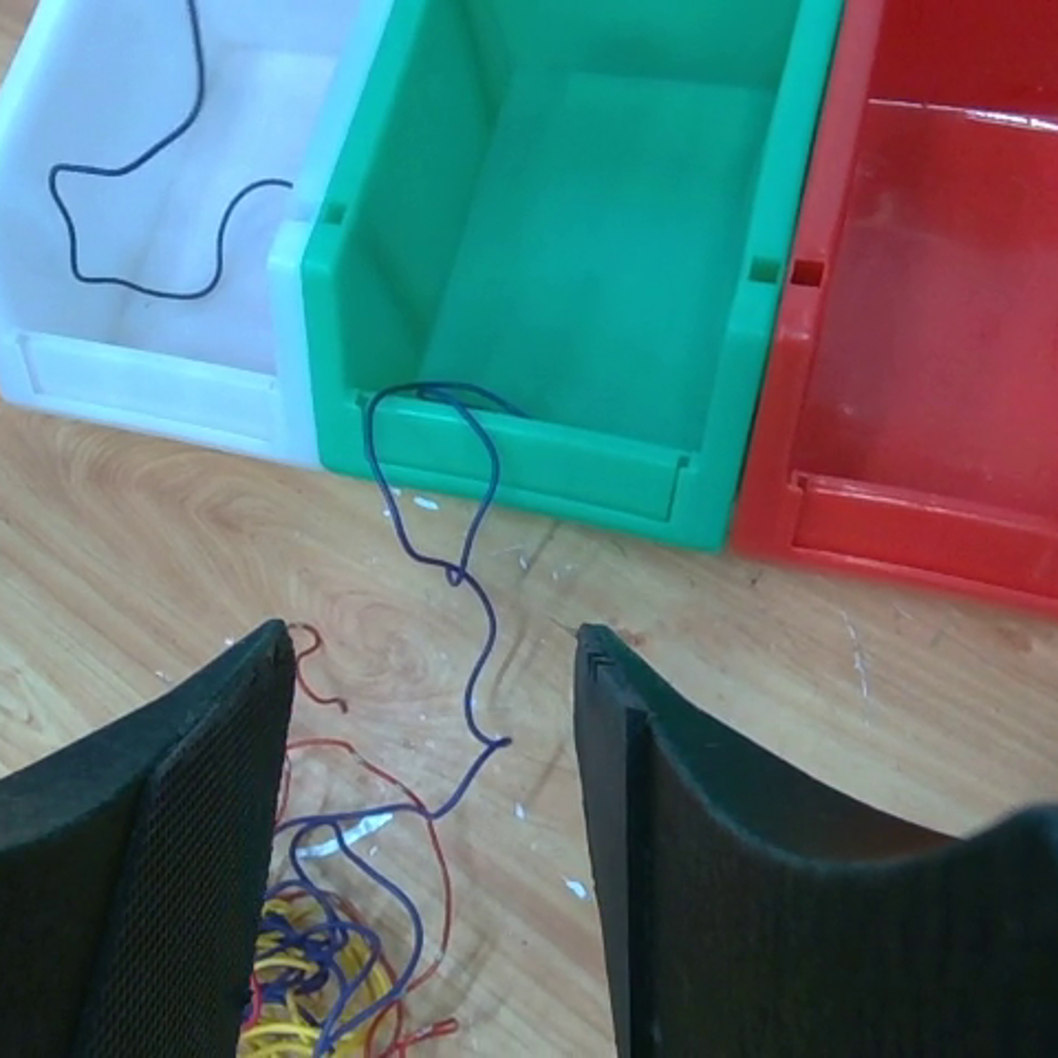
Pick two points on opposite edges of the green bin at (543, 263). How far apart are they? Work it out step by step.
Actual span ≈ 12.1 cm
Opposite edges: (331, 181), (786, 278)
Apparent span = √((786 - 331)² + (278 - 181)²) = 465 px
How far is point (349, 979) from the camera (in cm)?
26.7
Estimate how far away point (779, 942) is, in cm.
5.1
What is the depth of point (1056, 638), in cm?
25.9
